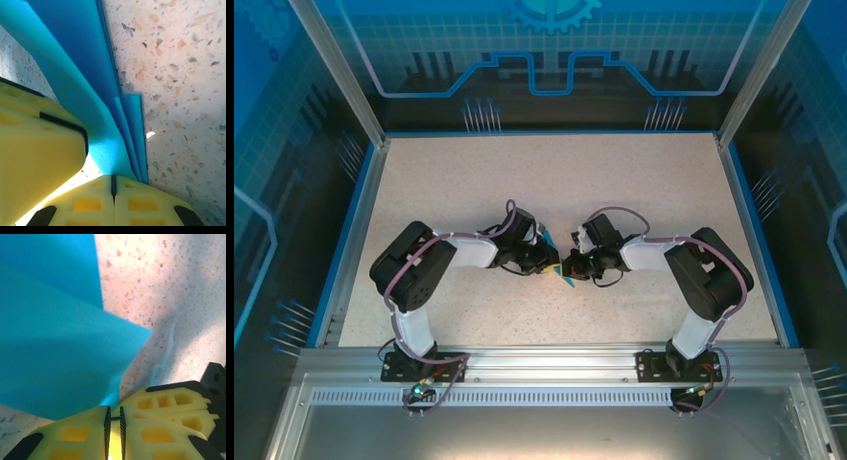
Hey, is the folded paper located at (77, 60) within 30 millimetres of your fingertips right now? No.
